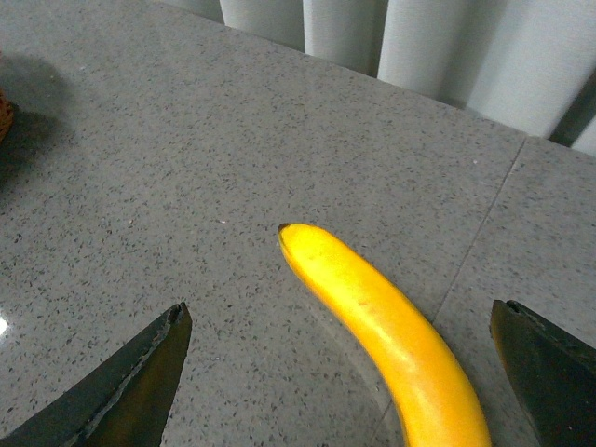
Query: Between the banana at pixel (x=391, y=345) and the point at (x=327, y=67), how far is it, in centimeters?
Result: roughly 28.3 centimeters
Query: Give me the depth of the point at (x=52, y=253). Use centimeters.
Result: 26.6 centimeters or so.
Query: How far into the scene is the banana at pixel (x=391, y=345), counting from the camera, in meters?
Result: Looks like 0.180 meters.
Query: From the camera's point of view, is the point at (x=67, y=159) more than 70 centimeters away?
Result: No.
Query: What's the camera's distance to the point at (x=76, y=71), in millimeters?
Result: I'd say 391 millimeters.
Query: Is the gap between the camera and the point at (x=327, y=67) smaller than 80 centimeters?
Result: Yes.
